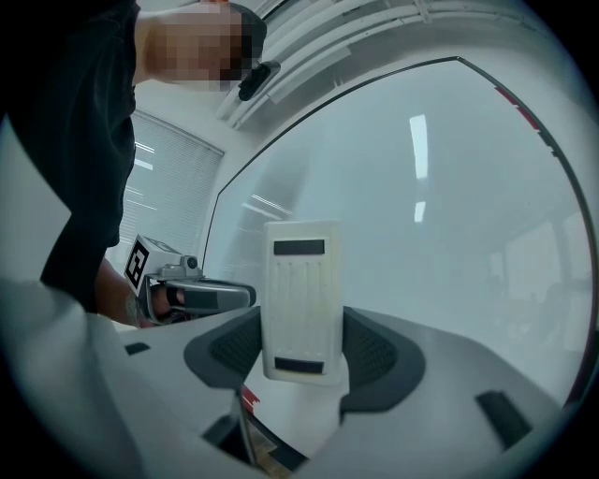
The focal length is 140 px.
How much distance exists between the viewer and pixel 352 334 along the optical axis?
0.069m

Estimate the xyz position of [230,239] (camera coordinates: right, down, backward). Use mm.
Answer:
(-261, 7, -498)

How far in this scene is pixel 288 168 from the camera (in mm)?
351

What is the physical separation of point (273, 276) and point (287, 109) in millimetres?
1913

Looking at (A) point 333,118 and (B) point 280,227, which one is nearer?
(B) point 280,227

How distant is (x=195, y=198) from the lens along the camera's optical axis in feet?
3.428

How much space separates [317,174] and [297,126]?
258 millimetres

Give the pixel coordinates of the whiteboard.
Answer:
(449, 207)

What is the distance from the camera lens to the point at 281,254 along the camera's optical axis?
0.297ft

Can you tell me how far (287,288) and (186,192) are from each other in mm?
1394

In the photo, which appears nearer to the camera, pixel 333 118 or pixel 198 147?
pixel 333 118

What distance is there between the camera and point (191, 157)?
0.992 metres

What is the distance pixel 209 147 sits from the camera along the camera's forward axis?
1098 millimetres

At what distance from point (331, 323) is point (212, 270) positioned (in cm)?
66.0

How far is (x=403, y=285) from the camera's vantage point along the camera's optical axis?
138 mm

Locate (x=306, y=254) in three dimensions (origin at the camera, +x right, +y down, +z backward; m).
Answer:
(0.004, 0.010, -0.090)

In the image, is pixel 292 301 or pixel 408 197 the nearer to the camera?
pixel 292 301

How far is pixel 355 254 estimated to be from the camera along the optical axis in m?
0.189

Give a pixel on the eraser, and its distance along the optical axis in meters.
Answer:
(301, 282), 0.085 meters
